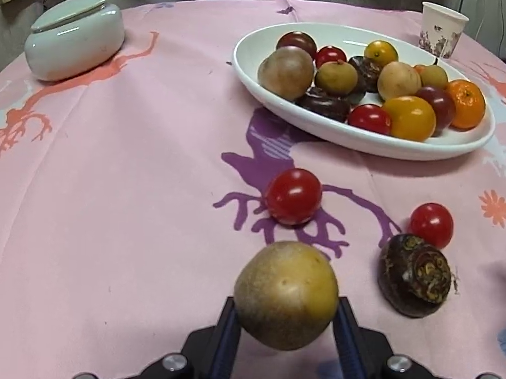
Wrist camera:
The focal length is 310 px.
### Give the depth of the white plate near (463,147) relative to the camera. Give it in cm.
18.8 centimeters

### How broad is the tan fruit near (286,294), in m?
0.039 meters

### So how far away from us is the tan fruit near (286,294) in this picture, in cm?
10.2 centimeters

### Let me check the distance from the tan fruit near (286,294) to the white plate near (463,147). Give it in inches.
6.7 inches

